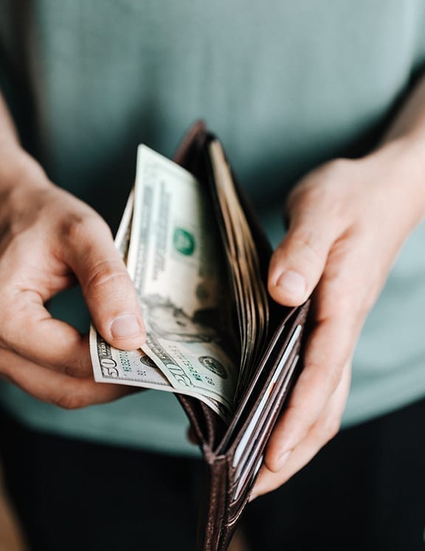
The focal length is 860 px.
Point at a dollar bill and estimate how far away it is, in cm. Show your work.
Location: (174, 291)
Opposite edges: (161, 156), (183, 393)
Span in pixels = √((183 - 161)² + (393 - 156)²) = 238 px
Physical span ≈ 12.5 cm
Distance from the camera = focal length × physical span / span in pixels = 860 × 12.5 / 238 = 45.2 cm
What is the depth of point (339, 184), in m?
0.441
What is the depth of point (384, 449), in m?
0.499
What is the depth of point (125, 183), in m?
0.526
